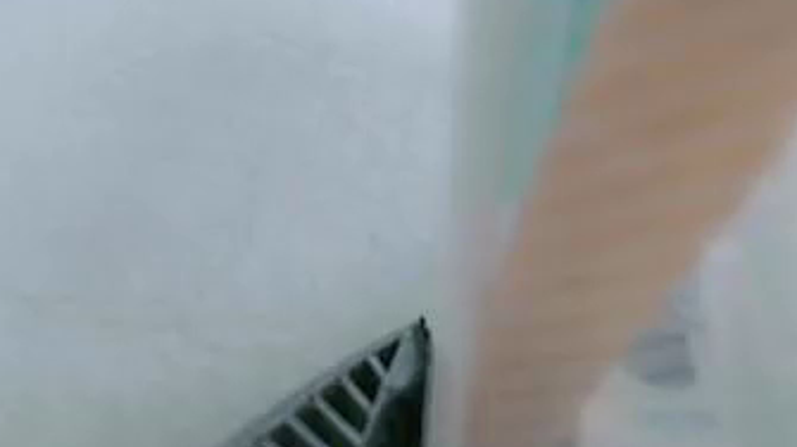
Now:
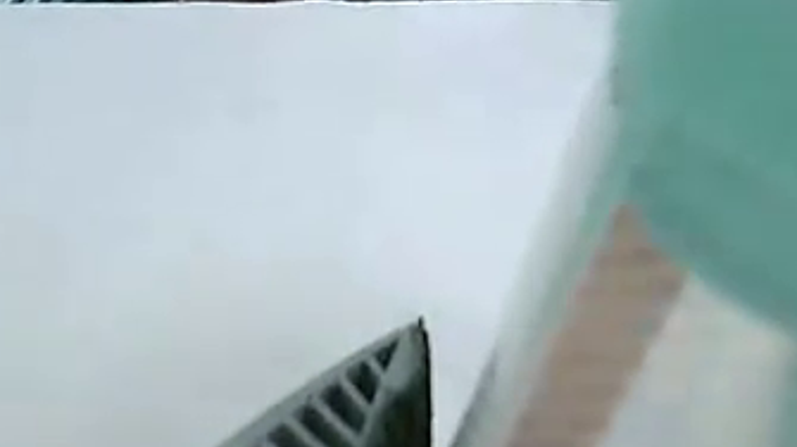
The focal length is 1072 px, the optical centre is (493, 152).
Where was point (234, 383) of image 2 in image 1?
[356, 128]
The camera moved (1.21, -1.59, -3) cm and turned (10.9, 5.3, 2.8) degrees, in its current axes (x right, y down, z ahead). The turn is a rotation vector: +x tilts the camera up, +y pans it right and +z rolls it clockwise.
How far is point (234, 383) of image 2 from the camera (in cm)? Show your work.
Match in image 1: (356, 128)
Lens distortion: small
Without the rotation = (356, 128) rotated by (-10.9, -5.3, -2.8) degrees = (255, 345)
Disparity in y = 345 - 383 = -38 px
Pixels from centre = 345 - 152 = 193 px
Depth = (focal length · move down - pixels from centre · move ahead) / disparity = (1072 · (-1.59) - 193 · (-3)) / (-38) = (-1704.48 - (-579)) / (-38) = -1125.48 / (-38) = 29.6 cm
